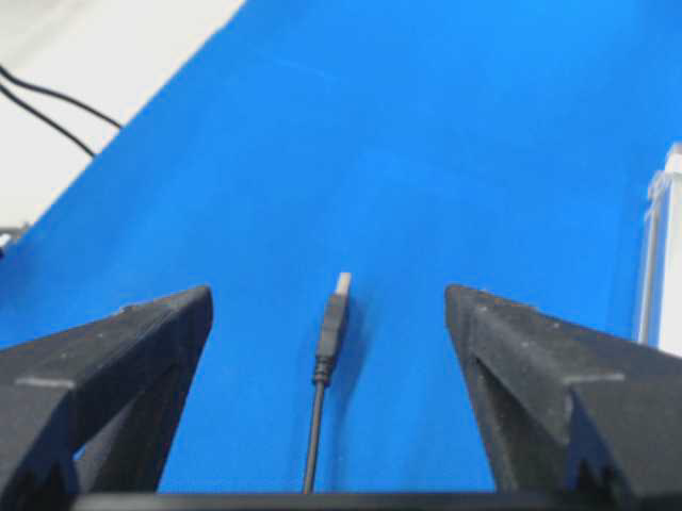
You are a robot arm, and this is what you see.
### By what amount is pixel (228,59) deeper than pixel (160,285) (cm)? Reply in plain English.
Close to 10.0 cm.

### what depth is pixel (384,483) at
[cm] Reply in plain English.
Roughly 22.6 cm from the viewpoint.

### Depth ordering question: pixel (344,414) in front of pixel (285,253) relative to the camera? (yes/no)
yes

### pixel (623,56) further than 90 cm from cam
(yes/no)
no

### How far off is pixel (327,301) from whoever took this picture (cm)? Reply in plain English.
27.1 cm.

